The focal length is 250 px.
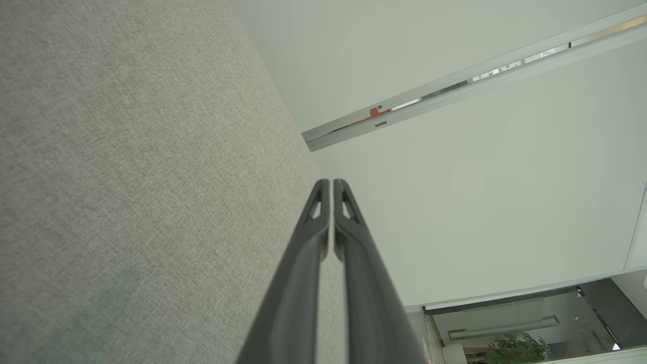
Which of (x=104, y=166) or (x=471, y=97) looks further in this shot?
(x=471, y=97)

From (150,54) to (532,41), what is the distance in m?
0.794

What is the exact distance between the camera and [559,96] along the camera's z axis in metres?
0.646

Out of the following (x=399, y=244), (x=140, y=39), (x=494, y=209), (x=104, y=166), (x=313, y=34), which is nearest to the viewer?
(x=104, y=166)

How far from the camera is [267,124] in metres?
0.318

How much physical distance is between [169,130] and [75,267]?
0.106 m

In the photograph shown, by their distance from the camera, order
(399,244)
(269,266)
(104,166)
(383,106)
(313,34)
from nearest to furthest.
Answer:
(104,166)
(269,266)
(313,34)
(383,106)
(399,244)

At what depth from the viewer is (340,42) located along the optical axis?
641mm

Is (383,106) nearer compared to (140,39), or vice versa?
(140,39)

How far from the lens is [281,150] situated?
1.087ft

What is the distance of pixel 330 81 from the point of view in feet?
2.286

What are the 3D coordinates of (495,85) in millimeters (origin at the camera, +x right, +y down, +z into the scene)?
(462, -234, 654)

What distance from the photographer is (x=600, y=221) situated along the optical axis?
0.803 metres

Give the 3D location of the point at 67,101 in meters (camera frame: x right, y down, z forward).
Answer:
(-0.145, -0.040, 0.132)

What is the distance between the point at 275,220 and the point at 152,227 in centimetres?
13.0

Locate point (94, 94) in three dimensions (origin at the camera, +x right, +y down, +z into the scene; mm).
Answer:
(-141, -47, 146)

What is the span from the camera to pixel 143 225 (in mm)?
152

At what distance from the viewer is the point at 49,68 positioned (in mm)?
128

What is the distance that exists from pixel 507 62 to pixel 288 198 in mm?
682

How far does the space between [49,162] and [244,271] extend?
149 mm

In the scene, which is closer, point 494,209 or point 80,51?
point 80,51

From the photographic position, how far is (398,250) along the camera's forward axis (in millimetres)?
1014

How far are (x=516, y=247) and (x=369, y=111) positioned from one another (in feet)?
2.620
